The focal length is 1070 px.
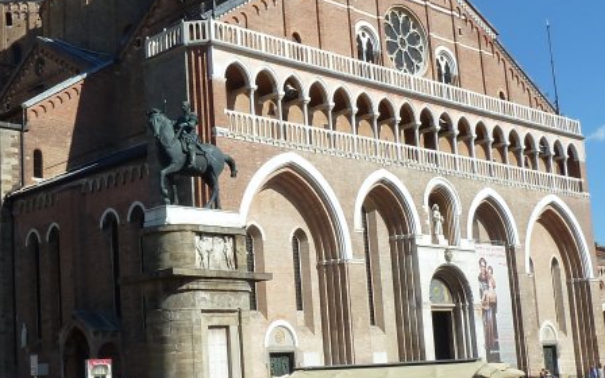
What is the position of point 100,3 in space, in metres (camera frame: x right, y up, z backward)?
(-8.41, 7.77, -43.85)

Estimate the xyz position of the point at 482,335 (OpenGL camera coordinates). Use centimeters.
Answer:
(583, -476, -3626)

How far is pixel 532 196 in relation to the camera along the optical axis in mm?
40421

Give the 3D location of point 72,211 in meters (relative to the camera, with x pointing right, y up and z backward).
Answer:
(-6.96, -0.69, -31.94)

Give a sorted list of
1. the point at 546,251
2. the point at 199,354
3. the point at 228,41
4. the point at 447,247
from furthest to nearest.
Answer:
the point at 546,251 → the point at 447,247 → the point at 228,41 → the point at 199,354

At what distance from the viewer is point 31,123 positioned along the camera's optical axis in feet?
116

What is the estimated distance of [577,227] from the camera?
42570 millimetres

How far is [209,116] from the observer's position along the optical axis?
2875 centimetres

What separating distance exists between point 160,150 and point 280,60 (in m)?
11.4

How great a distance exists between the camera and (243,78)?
100.0 feet

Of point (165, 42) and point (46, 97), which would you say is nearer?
point (165, 42)

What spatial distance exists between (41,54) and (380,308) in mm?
17775

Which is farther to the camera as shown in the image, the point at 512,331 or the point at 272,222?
the point at 512,331

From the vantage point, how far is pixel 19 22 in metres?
51.1

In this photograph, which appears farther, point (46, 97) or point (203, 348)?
point (46, 97)

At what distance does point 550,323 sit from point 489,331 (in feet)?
15.9

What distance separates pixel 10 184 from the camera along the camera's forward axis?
3453 centimetres

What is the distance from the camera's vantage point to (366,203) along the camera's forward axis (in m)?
34.2

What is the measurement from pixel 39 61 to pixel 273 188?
15520mm

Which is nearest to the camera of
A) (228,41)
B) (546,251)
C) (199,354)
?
(199,354)

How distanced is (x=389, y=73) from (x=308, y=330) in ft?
30.2

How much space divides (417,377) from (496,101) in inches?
1046

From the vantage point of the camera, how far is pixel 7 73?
161 feet
